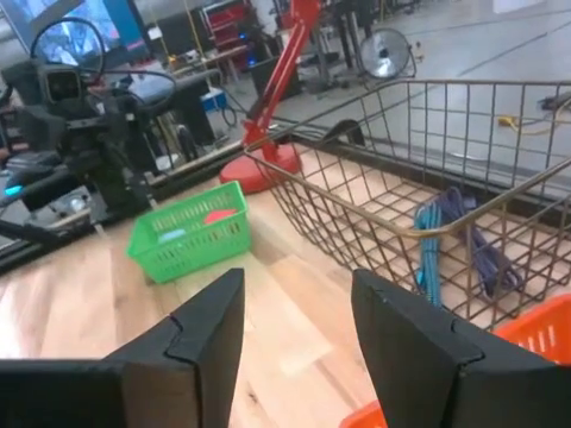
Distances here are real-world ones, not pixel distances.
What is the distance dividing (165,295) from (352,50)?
4.737 m

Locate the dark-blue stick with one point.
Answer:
(476, 256)

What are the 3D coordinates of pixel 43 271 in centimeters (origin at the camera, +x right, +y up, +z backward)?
(-40.6, -9.7, -61.9)

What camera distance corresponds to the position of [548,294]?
0.972ft

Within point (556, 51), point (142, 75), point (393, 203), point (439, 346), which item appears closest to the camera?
point (439, 346)

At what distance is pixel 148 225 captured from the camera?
0.511 meters

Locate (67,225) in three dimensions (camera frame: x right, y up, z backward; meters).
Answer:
(-0.425, -0.022, -0.722)

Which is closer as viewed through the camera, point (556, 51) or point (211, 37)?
point (556, 51)

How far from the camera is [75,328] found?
0.441m

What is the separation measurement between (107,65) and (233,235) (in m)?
0.919

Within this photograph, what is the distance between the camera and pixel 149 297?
45.4 cm

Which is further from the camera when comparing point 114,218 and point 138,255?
point 114,218

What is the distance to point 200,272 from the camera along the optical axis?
0.466 meters

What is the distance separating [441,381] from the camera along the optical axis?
0.212ft

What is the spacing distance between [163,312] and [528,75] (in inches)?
131.83

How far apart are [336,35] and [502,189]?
4.741 metres

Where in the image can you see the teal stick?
(431,222)

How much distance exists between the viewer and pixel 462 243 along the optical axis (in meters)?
0.374

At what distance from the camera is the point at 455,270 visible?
34.5cm
